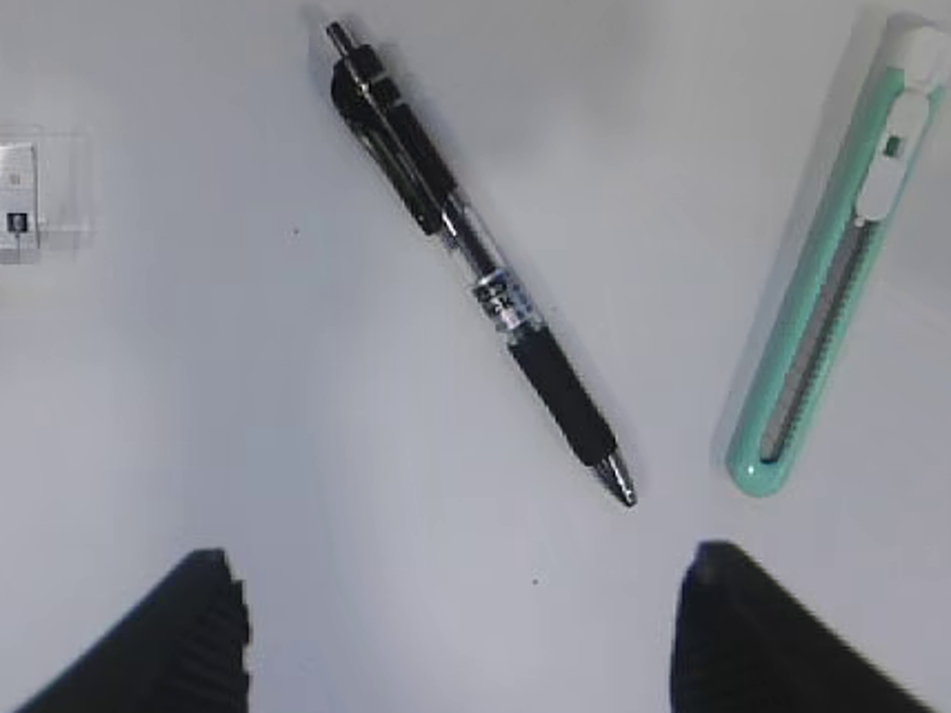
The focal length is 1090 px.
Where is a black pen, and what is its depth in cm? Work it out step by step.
Location: (367, 101)
Opposite edges: (327, 34), (625, 506)
Apparent size = √((625 − 327)² + (506 − 34)²) = 558 px
Real size ≈ 14.6 cm
Distance = focal length × real size / apparent size = 1090 × 14.6 / 558 = 28.5 cm
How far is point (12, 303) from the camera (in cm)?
28.6
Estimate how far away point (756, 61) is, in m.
0.285
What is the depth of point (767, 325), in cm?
29.4
